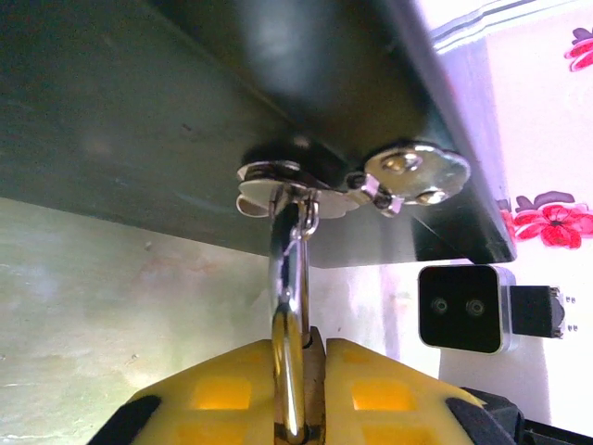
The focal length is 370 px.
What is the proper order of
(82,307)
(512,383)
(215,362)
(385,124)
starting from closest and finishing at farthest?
(385,124)
(215,362)
(82,307)
(512,383)

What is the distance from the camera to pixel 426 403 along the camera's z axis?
0.062 metres

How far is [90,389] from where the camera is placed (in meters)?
0.104

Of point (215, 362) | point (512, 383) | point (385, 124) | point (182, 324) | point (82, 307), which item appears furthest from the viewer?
point (512, 383)

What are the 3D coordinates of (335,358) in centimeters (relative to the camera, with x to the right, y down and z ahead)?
(0.9, 2.9, 7.9)

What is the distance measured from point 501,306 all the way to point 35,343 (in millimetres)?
180

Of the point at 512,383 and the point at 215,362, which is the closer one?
the point at 215,362

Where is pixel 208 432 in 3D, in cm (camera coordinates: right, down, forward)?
(-1.4, 3.4, 5.9)

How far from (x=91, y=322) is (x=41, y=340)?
13 mm

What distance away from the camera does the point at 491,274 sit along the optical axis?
0.174 meters

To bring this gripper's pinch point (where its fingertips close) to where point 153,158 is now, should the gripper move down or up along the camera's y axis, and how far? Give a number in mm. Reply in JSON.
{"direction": "up", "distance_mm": 41}

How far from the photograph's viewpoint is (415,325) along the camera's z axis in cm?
37.2

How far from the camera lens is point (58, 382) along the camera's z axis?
97 mm

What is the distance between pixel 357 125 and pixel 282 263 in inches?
1.01

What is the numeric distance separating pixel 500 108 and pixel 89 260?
0.670 metres

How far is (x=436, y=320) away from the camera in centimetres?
18.9

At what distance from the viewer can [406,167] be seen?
6.1cm

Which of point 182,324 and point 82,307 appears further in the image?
point 182,324

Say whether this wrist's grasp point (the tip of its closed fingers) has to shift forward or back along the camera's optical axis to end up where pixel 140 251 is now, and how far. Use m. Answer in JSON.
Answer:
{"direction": "forward", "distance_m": 0.023}

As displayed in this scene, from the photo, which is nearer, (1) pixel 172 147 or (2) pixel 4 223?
(1) pixel 172 147

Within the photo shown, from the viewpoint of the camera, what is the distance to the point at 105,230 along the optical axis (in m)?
0.109

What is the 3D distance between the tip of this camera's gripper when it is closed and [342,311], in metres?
0.148

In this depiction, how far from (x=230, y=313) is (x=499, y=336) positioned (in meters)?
0.123

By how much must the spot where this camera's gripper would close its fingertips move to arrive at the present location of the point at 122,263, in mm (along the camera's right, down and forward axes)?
(-55, -17, 18)

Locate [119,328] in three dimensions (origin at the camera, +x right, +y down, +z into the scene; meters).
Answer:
(-0.055, 0.033, 0.112)

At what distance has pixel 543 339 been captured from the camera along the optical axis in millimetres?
168

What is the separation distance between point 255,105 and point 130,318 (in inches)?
3.69
